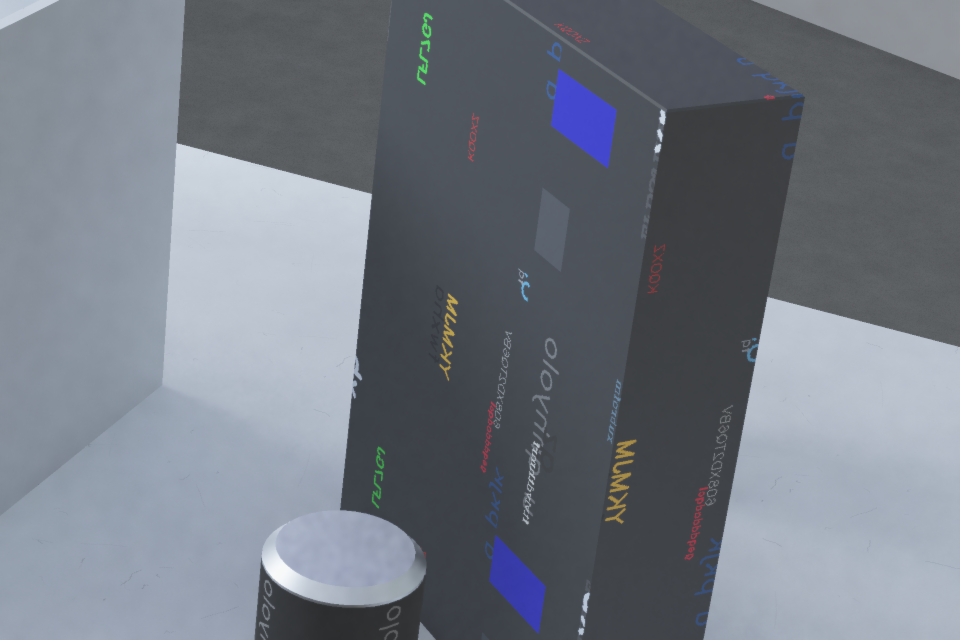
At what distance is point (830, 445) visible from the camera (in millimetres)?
1136

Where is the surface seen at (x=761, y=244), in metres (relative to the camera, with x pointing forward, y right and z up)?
(0.807, 0.096, 0.026)

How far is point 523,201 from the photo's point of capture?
2.775 ft

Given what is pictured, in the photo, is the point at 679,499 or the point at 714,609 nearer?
the point at 679,499

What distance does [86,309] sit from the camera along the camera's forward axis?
3.354ft

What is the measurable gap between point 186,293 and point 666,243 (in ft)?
1.530

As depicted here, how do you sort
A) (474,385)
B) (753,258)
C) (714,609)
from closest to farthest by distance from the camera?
(753,258)
(474,385)
(714,609)

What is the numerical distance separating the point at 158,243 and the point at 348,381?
4.89 inches

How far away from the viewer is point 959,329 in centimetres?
296.9

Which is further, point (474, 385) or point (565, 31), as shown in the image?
point (474, 385)

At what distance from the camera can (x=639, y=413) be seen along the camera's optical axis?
0.815 meters

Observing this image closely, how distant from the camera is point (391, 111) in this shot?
3.034 feet

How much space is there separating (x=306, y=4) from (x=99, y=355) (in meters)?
2.760

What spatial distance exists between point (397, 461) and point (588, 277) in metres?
0.178

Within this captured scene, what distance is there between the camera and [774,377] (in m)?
1.192

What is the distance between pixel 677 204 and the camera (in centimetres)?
78.0

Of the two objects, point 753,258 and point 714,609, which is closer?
point 753,258

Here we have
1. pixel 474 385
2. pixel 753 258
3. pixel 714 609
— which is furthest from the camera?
pixel 714 609

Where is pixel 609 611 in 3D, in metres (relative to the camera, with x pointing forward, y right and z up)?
(0.852, 0.046, -0.105)

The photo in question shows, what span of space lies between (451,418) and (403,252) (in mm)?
69

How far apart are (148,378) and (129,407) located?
0.018m

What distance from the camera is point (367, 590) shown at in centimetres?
74.2

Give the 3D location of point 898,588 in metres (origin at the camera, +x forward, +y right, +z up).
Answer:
(1.029, 0.181, -0.116)
